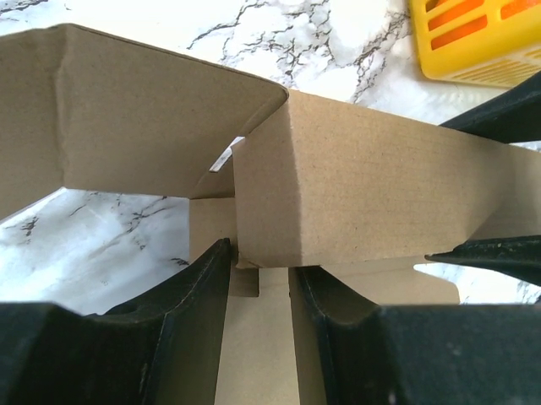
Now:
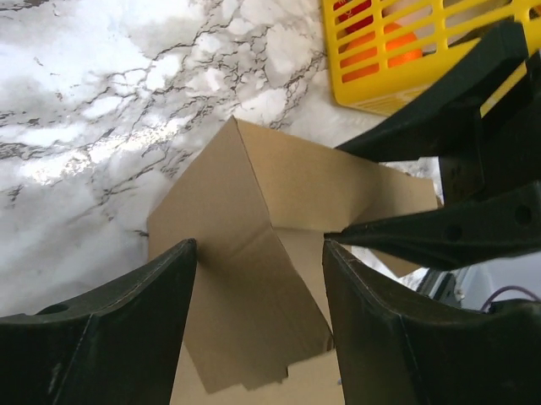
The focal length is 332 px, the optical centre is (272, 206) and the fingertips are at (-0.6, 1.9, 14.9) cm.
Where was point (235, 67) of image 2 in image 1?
[290, 46]
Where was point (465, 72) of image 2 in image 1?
out of view
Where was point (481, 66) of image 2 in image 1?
out of view
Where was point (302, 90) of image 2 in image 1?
[377, 66]
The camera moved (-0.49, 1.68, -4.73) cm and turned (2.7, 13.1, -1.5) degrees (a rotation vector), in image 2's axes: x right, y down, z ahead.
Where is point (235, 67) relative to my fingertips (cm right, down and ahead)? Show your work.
Match in image 1: (290, 46)
Lens distortion: small
With the camera's turn undone = (290, 46) rotated by (-2.7, -13.1, 1.5) degrees = (218, 63)
Shift in x = 218 - 235 = -17 px
Pixels from centre = 218 - 272 = -54 px
Depth = (focal length · move right - pixels from centre · move ahead) / shift = (332 · (-0.49) - (-54) · (-4.73)) / (-17) = (-162.68 - 255.42) / (-17) = -418.1 / (-17) = 24.6 cm
Right of the camera = (x - centre x) · depth / focal length = (235 - 272) · 24.6 / 332 = -2.7 cm
Down from the camera = (y - centre y) · depth / focal length = (67 - 206) · 24.6 / 332 = -10.3 cm
From the fingertips = (right, down, depth) - fingertips = (-2.7, -10.3, 24.6) - (-0.6, 1.9, 14.9) = (-2.1, -12.2, 9.7) cm
Is that point where the fingertips would close? no
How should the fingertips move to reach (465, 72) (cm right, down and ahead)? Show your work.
Match in image 1: out of view, so can't triangulate
Estimated depth ≈ 16.0 cm
Right of the camera ≈ 9.4 cm
Down from the camera ≈ -6.6 cm
From the fingertips = (right, down, depth) - fingertips = (9.4, -6.6, 16.0) - (-0.6, 1.9, 14.9) = (10.0, -8.5, 1.1) cm
Is that point where the fingertips would close? no
